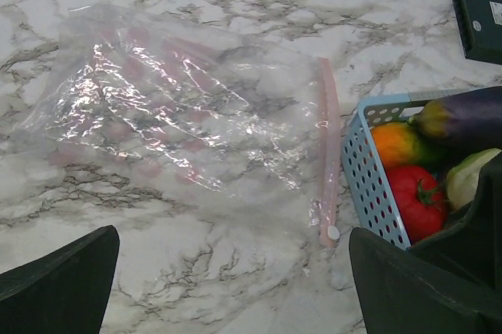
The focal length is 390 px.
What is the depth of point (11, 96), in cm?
42.9
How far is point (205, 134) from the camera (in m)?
0.45
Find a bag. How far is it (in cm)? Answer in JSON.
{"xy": [217, 119], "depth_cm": 46.2}
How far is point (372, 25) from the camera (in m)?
0.57
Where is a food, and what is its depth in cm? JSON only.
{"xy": [420, 199], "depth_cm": 38.4}
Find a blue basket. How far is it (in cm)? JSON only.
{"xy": [375, 204], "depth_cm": 39.4}
